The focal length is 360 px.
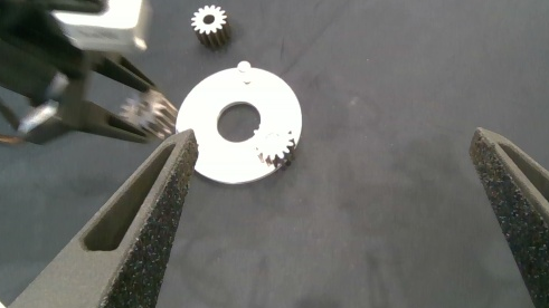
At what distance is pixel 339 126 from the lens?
39.2 cm

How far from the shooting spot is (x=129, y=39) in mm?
223

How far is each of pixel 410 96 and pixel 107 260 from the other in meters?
0.38

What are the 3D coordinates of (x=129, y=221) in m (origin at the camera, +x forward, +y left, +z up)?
(0.093, 0.036, -0.017)

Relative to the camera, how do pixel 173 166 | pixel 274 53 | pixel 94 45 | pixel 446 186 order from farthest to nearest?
pixel 274 53, pixel 446 186, pixel 94 45, pixel 173 166

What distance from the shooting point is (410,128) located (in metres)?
0.38

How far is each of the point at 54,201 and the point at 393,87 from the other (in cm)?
38.9

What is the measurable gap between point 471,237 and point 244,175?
0.762 ft

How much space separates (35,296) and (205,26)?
40.3 cm

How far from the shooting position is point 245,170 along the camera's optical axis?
381 mm

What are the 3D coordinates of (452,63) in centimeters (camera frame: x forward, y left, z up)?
(40.3, -20.4, 10.5)

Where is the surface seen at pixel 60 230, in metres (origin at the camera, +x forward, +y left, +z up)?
(0.390, 0.221, -0.080)

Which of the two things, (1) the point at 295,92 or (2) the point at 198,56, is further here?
(2) the point at 198,56

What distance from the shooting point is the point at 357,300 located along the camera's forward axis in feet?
1.08

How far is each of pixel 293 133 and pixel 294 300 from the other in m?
0.17

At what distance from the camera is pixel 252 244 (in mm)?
359

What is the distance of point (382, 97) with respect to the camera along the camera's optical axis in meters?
0.40

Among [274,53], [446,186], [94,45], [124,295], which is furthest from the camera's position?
[274,53]

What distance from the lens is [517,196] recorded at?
93 millimetres

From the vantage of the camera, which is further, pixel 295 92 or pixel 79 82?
pixel 295 92

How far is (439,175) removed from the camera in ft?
1.18

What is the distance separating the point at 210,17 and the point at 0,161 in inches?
11.38

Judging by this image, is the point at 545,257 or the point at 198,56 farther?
the point at 198,56
